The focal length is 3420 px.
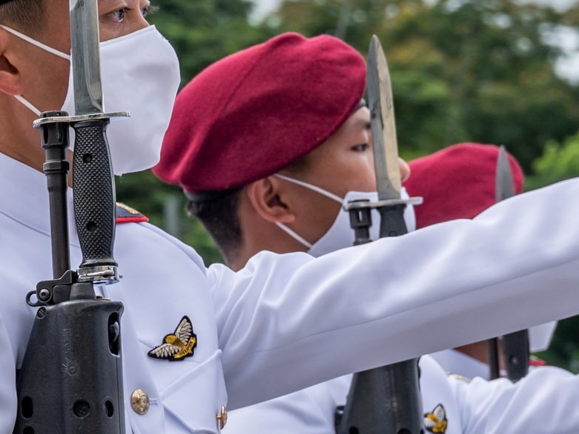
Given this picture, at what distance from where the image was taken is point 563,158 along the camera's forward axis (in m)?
54.5

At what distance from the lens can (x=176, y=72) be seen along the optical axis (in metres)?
4.33

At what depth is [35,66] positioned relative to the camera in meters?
4.08

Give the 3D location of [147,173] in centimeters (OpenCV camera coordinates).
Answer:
(-127, -39, 3074)

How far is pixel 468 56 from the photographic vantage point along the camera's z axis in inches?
2301

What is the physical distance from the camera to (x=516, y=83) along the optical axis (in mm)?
60128

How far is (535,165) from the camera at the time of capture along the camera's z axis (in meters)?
56.0

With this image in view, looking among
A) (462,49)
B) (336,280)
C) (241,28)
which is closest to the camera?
(336,280)

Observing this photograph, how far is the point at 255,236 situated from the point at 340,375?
174cm

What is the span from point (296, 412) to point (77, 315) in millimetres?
1977

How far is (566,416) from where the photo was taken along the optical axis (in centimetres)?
601

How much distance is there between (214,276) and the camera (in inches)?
187

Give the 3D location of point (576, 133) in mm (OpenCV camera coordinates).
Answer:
(5020, -1461, 59835)

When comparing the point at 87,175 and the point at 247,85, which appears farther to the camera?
the point at 247,85

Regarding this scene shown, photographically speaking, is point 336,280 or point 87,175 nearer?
point 87,175

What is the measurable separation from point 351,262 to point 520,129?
2144 inches

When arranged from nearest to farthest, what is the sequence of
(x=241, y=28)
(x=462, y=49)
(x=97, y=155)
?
1. (x=97, y=155)
2. (x=241, y=28)
3. (x=462, y=49)

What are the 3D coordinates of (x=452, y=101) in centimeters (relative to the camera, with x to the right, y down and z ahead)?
(250, -177, 5256)

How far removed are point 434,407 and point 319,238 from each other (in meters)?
0.37

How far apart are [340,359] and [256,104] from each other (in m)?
1.87

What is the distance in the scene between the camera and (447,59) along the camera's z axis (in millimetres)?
58947

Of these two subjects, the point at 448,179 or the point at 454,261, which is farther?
the point at 448,179

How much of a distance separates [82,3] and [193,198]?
2.86 metres
